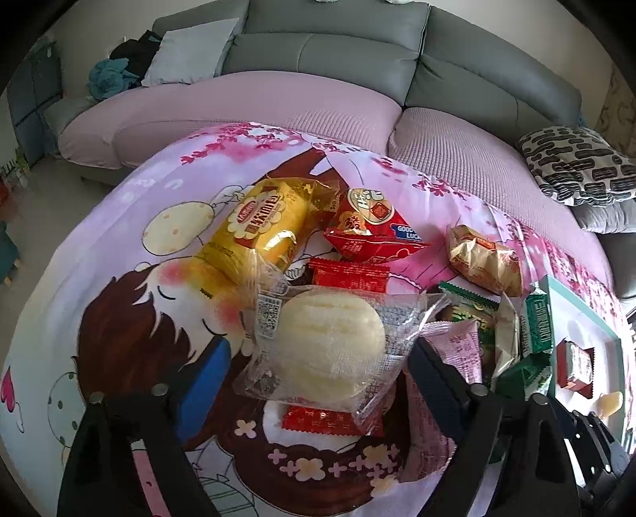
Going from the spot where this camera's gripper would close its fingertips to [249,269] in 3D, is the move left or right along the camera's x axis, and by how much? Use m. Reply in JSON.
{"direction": "left", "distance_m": 0.037}

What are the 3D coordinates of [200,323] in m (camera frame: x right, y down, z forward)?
(-0.077, 0.033, 0.147)

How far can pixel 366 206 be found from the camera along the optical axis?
0.16 meters

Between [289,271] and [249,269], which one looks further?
[289,271]

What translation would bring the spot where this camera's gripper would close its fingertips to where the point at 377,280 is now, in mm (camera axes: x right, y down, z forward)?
(44, -30, 44)

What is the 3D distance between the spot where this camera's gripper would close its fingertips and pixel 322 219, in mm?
77

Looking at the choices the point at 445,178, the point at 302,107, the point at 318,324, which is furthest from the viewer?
the point at 302,107

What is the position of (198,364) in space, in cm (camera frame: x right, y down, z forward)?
(-4.4, 3.4, 8.0)

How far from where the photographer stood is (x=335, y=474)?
0.349 ft

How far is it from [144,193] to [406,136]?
1.573ft

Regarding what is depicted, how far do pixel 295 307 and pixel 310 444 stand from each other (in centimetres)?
8.8

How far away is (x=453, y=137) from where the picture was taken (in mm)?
425

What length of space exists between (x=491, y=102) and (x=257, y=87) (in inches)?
30.84

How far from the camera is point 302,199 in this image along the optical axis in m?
0.16

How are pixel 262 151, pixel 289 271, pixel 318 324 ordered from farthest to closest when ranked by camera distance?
pixel 262 151 > pixel 289 271 > pixel 318 324

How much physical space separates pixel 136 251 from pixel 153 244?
17mm

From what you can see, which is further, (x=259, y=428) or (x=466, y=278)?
(x=466, y=278)

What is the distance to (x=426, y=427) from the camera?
10.4cm

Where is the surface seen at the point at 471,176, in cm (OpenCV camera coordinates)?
(26.7, -16.7, 33.6)

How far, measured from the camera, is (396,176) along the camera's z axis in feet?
0.91

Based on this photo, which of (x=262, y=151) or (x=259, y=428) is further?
(x=262, y=151)

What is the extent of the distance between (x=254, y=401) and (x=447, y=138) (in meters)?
0.57

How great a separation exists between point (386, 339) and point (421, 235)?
15.5 centimetres

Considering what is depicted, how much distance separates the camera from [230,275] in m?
0.14

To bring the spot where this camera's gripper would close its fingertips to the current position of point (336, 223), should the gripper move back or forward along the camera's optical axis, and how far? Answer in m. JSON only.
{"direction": "forward", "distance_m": 0.019}

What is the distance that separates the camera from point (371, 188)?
9.69 inches

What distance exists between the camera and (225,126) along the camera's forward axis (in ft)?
1.03
